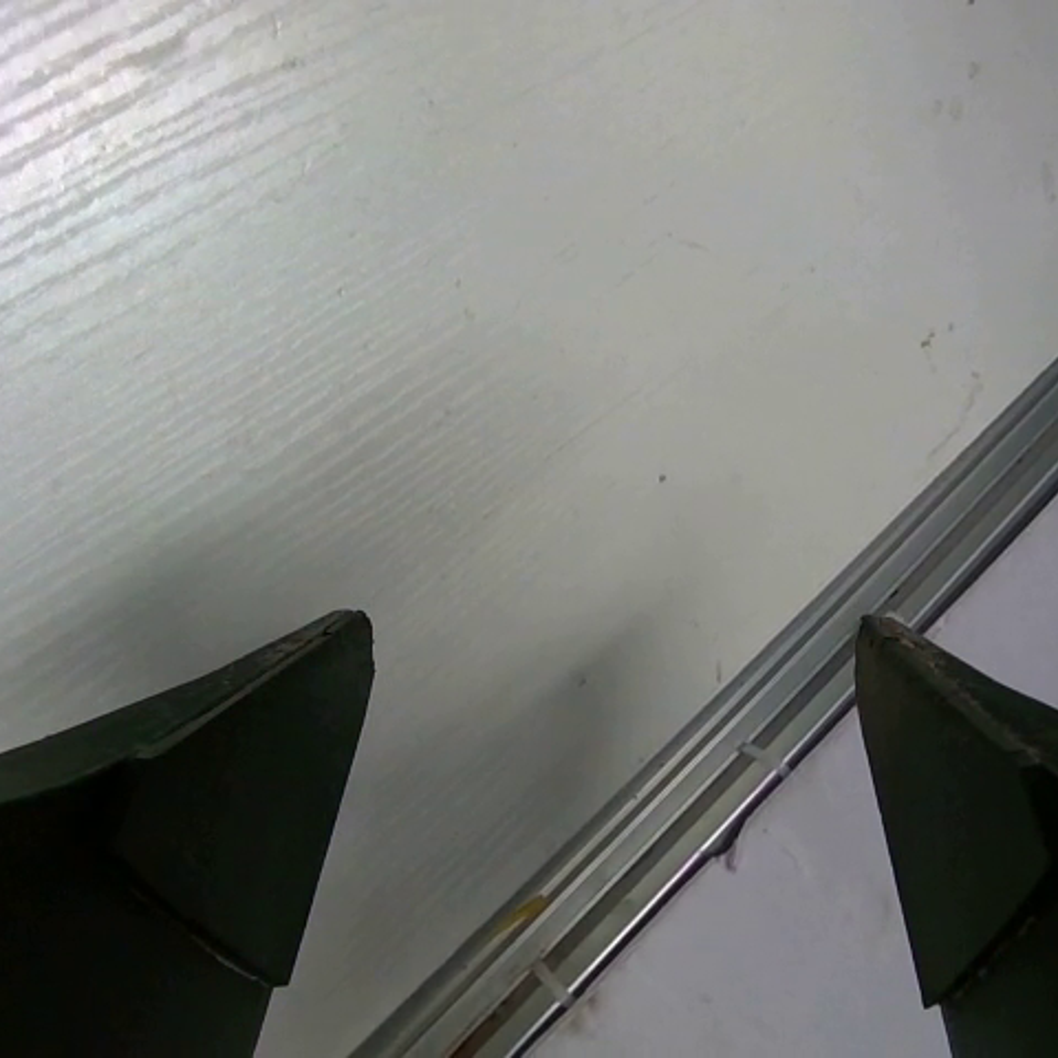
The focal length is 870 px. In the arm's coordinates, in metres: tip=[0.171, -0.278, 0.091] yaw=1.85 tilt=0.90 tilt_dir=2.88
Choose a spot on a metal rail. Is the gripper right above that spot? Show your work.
Metal rail: pixel (541, 953)
Spot straight below the gripper: (453, 566)
Gap right in the picture ≈ 0.024 m
Gap up in the picture ≈ -0.116 m
Picture right, in the arm's axes = (cos(yaw), sin(yaw)) = (cos(1.85), sin(1.85)) = (-0.276, 0.961)
Picture up, in the arm's axes = (-sin(yaw), cos(yaw)) = (-0.961, -0.276)
Move = gap right × picture right + gap up × picture up = 0.024 × (-0.276, 0.961) + (-0.116) × (-0.961, -0.276) = (0.105, 0.055) m
Goal = tip + move = (0.171, -0.278) + (0.105, 0.055) = (0.276, -0.223) m
Length of the move = √(0.105² + 0.055²) = 0.119 m
Lined up (within 0.02 m)? 0.119 ≥ 0.02, so no
